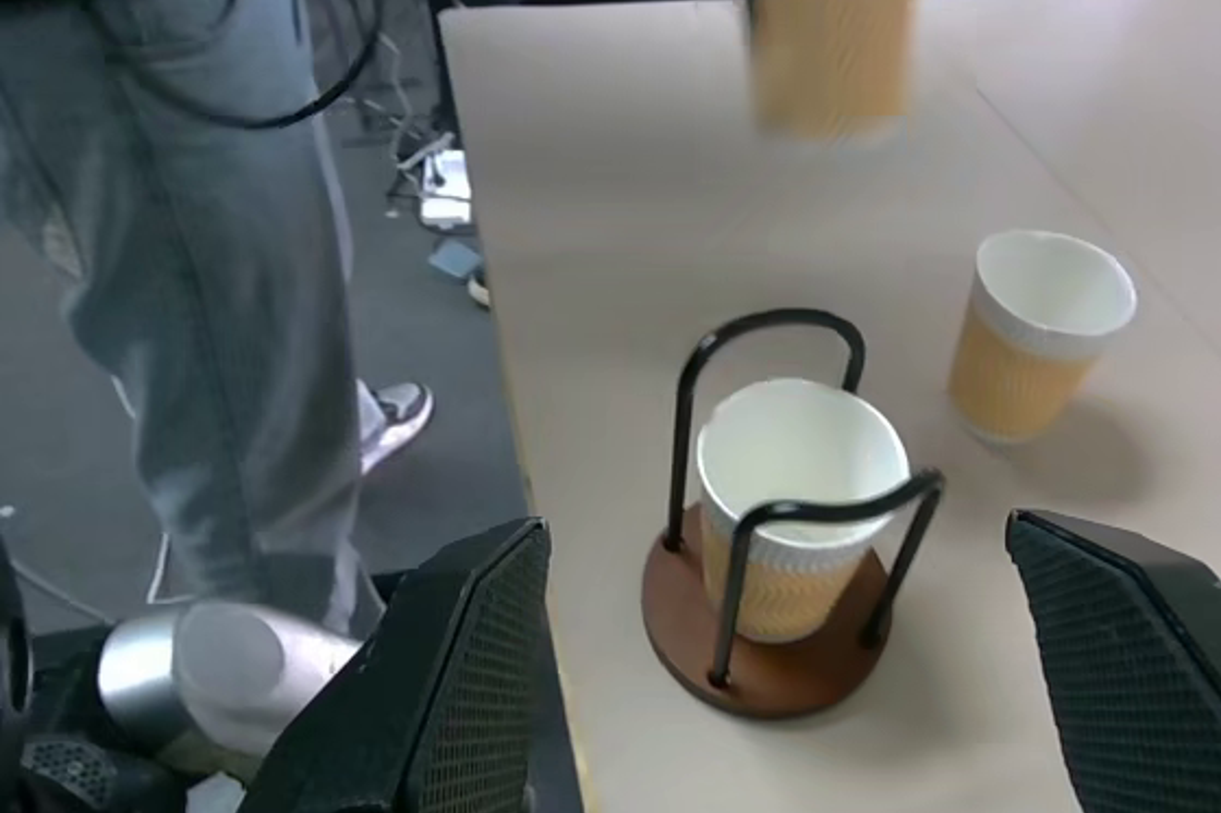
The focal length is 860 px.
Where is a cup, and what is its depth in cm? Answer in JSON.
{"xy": [1054, 297], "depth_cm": 39.9}
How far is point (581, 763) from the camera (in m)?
0.310
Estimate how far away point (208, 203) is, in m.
0.579
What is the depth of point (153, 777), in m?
0.369
